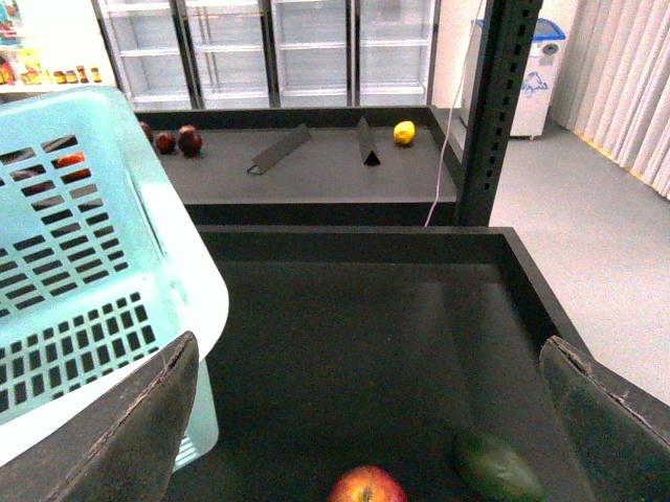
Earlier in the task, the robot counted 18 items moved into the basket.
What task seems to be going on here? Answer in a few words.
Picking produce from a bin
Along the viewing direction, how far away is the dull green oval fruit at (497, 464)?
16.5 in
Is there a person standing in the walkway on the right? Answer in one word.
No
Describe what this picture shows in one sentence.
A camera between two dark gripper fingers looks over black bins holding a few fruit-like items, with a pale green slotted basket on the left and wire racks in the background.
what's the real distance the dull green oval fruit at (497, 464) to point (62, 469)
17.8 in
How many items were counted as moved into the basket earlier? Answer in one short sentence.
The robot counted 18 items moved into the basket.
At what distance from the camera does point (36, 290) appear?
15.1 in
